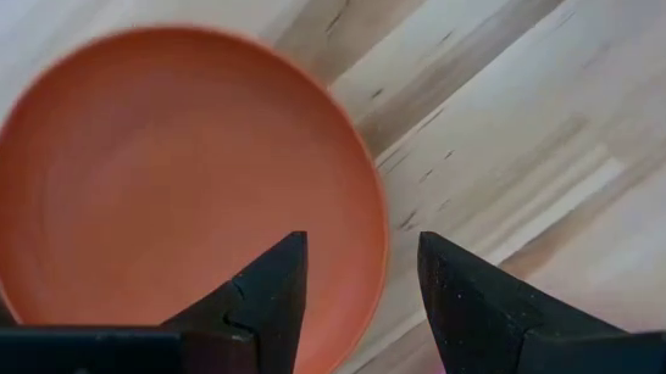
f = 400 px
Query: The spot at pixel [511, 314]: more than 1.7 inches from the lens or not? (yes/no)
Result: Yes.
Query: How far does the camera sit from the spot at pixel [1, 269], in inches?
Result: Approximately 7.8 inches.
Query: How far do you reckon the spot at pixel [131, 185] is from the spot at pixel [1, 269], in inches?
Result: Approximately 2.9 inches.
Query: Has the spot at pixel [131, 185] got more than 20 inches of space between it and the camera? (yes/no)
Result: No.
